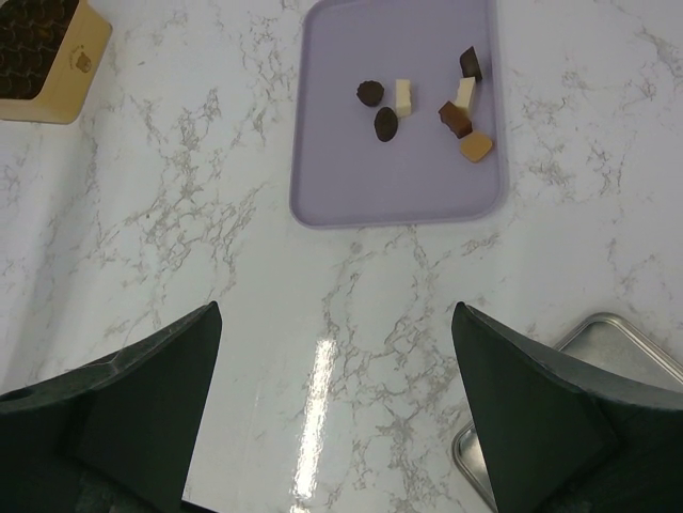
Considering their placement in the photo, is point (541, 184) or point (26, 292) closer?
point (541, 184)

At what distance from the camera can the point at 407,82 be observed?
17.52 inches

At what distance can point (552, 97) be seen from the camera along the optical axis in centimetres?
41.6

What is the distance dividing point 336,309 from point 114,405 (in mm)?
348

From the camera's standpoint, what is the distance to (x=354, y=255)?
0.434 metres

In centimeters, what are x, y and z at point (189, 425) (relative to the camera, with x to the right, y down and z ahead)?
(-4.3, 4.8, 11.9)

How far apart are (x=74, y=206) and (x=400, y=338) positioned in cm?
48.6

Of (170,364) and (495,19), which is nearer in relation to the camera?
(170,364)

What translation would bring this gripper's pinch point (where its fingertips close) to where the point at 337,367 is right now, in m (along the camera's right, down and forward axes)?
(0.000, 0.087, 0.261)

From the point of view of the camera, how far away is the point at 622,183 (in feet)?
1.234

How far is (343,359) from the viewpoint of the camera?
16.14 inches

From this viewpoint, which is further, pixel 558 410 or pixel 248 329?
pixel 248 329

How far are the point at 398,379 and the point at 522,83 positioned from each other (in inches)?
12.84

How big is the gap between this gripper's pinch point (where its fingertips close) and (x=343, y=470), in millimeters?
293

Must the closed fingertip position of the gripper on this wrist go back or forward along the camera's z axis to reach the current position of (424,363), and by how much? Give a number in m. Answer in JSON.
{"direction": "forward", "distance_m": 0.238}

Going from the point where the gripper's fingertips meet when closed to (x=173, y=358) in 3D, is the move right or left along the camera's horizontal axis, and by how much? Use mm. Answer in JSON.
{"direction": "left", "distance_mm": 41}

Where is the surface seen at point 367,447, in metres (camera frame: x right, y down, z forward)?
(0.026, 0.175, 0.382)

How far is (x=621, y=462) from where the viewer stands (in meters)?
0.060

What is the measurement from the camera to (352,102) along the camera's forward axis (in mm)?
481

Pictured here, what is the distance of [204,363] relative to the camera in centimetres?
13.2

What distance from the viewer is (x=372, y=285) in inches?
16.56

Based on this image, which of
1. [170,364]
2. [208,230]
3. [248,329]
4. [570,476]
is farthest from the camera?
[208,230]

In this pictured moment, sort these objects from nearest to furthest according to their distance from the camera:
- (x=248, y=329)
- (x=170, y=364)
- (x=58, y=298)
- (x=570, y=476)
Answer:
(x=570, y=476) < (x=170, y=364) < (x=248, y=329) < (x=58, y=298)

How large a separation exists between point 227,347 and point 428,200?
26.4 centimetres

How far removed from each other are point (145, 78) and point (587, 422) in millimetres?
685

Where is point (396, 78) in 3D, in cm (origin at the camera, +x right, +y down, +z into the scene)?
(6.5, -20.3, 47.2)

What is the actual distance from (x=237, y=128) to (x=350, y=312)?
27.9 centimetres
